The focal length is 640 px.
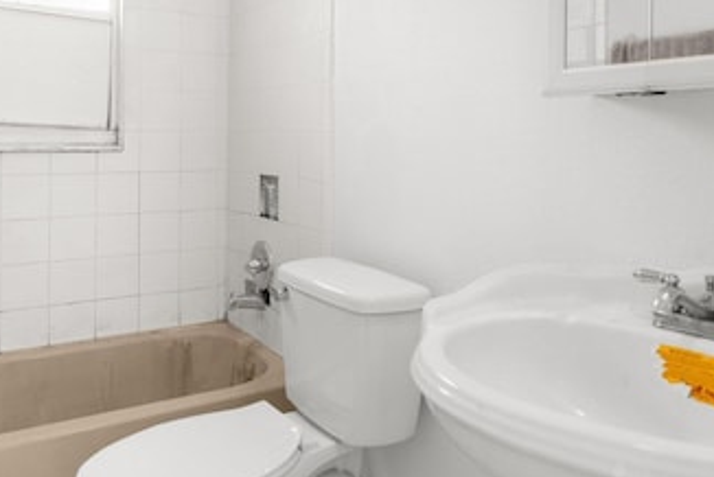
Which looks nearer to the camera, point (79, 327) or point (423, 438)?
point (423, 438)

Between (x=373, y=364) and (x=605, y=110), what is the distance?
0.77 m

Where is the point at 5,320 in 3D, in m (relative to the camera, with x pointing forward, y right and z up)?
(2.28, -1.23, -0.28)

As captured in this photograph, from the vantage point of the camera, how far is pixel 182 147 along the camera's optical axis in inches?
101

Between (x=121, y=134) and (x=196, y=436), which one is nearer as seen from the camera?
(x=196, y=436)

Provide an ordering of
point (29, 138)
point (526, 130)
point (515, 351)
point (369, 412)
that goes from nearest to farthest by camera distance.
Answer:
point (515, 351) < point (526, 130) < point (369, 412) < point (29, 138)

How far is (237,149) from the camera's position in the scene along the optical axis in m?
2.56

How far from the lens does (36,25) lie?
2.24m

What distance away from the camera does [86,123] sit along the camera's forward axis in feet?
7.76

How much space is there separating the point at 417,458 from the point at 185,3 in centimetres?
189

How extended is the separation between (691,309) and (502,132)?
21.9 inches

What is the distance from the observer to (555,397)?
1.06 meters

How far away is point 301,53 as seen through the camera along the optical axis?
6.89ft

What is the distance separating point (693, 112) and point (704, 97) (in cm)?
3

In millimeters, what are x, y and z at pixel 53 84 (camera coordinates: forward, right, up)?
(2296, -1119, 575)

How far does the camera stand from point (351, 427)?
158 cm

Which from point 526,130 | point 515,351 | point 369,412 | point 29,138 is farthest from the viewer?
point 29,138

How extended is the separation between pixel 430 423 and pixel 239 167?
1.32 meters

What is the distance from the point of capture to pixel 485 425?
0.73 m

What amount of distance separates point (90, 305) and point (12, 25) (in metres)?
1.06

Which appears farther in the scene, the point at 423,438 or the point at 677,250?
the point at 423,438

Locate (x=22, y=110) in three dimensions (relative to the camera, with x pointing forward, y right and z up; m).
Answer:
(2.25, -1.20, 0.47)

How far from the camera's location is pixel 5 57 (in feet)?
7.24
